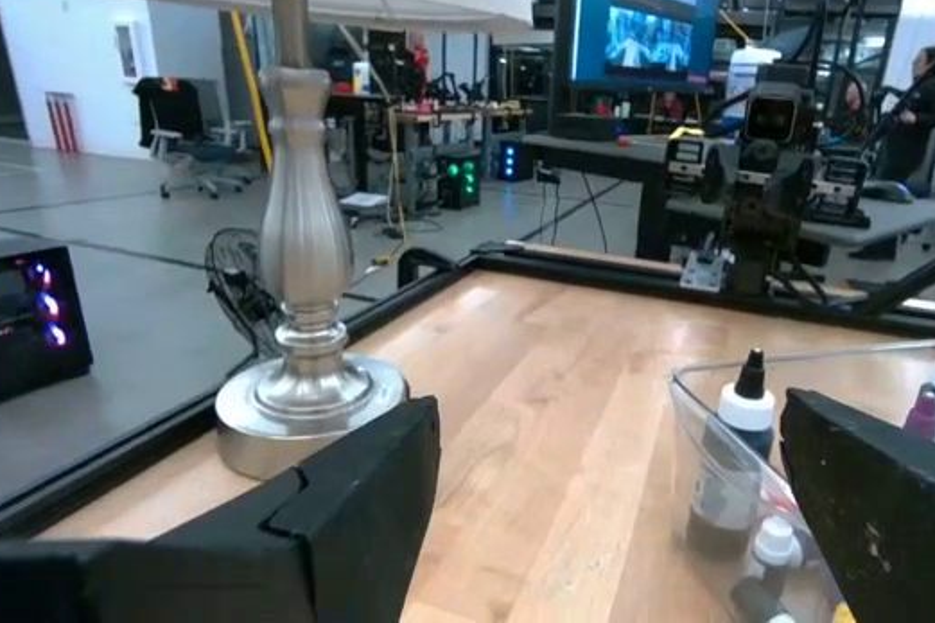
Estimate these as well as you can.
Measured end to end, the dark bottle located at [724, 507] is approximately 11.5 cm.
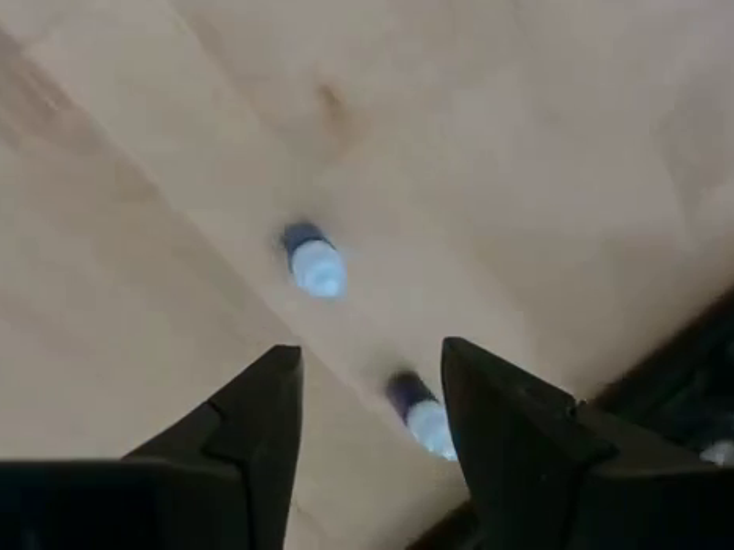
Measured end to end, the small bottle located at [313, 258] is approximately 3.4 cm.
